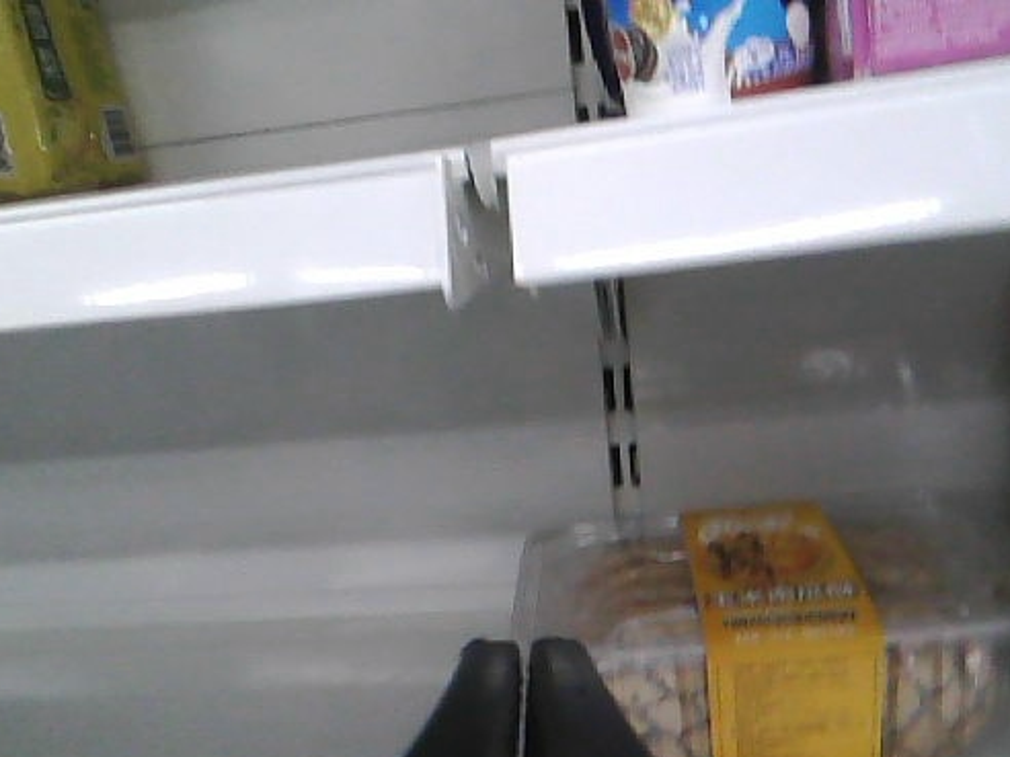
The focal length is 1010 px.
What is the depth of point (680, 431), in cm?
62.0
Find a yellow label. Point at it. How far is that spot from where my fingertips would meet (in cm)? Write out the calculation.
Where the fingertips would meet: at (524, 714), depth ≈ 12.0 cm
Yellow label: at (793, 626), depth ≈ 42.2 cm
Ahead = object depth - fingertip depth = 42.2 - 12.0 = 30.2 cm
Right of the fingertips ≈ 11.2 cm
Down from the fingertips ≈ 3.9 cm
Straight-line distance = √(ahead² + right² + down²) = √(30.2² + 11.2² + 3.9²) = 32.4 cm
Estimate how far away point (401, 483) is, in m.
0.665
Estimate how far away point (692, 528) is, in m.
0.532
